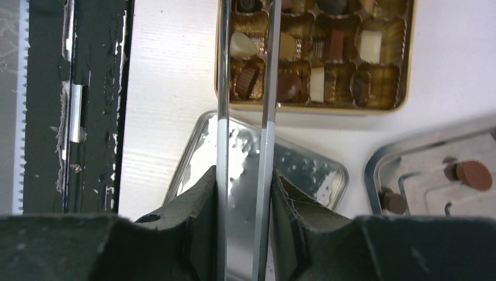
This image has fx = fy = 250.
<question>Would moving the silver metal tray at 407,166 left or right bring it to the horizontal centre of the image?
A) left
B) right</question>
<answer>A</answer>
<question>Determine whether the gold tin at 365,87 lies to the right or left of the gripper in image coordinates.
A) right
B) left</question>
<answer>A</answer>
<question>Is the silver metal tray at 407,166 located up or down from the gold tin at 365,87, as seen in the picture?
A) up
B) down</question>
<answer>B</answer>
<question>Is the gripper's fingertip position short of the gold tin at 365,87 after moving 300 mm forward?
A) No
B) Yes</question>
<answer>A</answer>
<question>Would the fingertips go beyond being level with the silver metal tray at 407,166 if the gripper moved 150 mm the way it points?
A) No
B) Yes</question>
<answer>B</answer>
